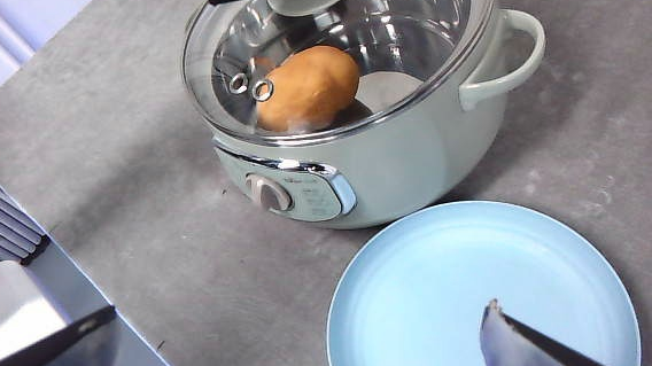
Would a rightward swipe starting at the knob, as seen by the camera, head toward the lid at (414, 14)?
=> yes
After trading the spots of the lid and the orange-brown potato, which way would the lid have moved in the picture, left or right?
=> left
